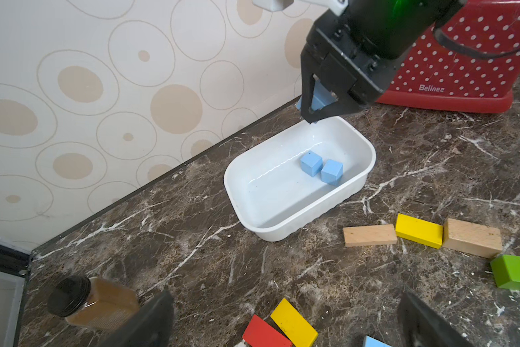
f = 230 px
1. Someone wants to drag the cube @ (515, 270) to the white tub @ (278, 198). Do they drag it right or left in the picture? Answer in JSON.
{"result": "left"}
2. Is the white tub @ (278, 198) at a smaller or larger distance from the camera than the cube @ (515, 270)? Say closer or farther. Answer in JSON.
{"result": "farther"}
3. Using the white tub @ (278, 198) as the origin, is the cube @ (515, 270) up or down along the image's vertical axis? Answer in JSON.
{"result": "down"}
